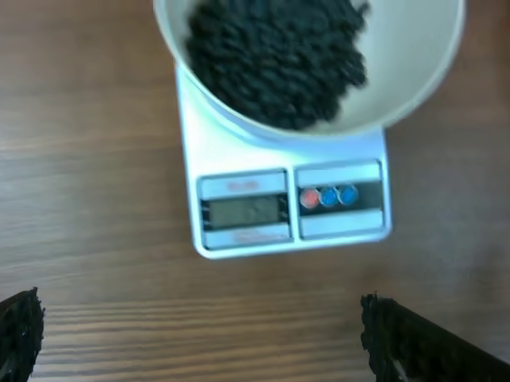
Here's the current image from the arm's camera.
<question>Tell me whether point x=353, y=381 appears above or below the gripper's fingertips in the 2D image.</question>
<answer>below</answer>
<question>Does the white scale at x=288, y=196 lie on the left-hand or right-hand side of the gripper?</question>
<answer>right</answer>
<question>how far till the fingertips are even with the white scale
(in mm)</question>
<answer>161 millimeters</answer>
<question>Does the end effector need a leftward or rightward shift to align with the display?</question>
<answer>right</answer>
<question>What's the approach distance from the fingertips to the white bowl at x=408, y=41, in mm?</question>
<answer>166 millimeters</answer>
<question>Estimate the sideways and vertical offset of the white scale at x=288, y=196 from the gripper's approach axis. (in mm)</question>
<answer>right 59 millimeters, then down 45 millimeters</answer>
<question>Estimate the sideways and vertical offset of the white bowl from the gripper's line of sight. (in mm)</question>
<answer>right 126 millimeters, then up 62 millimeters</answer>
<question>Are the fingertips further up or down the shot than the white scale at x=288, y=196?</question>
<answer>down</answer>
